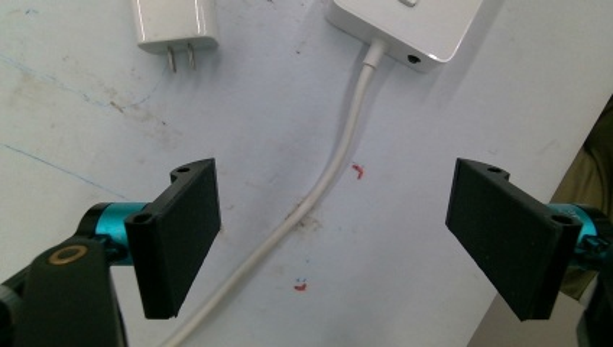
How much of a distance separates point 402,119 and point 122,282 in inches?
9.29

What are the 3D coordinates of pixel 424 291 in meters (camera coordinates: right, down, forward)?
(0.091, 0.091, 0.241)

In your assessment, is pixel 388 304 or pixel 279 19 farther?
pixel 388 304

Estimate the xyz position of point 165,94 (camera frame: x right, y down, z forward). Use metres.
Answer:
(-0.097, -0.054, 0.214)

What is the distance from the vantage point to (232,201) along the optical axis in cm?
22.5

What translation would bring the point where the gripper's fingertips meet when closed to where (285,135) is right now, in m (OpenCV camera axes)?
(-0.025, -0.029, 0.110)

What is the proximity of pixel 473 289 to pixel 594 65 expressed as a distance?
18.9 cm

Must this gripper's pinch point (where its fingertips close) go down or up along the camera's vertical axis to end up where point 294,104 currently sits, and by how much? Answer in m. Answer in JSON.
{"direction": "up", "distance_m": 0.050}

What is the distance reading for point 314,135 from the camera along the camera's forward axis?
0.732 feet

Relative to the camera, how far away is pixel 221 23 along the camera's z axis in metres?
0.211

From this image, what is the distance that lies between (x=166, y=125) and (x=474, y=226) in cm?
19.7

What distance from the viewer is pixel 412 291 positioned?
0.789 feet

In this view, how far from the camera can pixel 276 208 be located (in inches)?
8.95

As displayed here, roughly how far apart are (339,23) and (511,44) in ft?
0.416

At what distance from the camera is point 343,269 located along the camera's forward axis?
23.5 cm

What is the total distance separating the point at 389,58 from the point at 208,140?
0.139 m

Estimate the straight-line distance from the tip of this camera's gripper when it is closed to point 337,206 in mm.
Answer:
121

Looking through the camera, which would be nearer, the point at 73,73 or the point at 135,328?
the point at 73,73

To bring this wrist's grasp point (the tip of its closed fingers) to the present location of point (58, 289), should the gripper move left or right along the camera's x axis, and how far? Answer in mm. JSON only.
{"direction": "left", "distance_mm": 53}

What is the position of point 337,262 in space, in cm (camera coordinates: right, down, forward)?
(2.3, 6.6, 23.4)

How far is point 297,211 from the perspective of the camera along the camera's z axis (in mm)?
224

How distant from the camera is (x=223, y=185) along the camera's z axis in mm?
223

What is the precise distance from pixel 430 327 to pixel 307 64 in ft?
0.724

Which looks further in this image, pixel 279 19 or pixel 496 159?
pixel 496 159

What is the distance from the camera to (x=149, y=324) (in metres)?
0.233
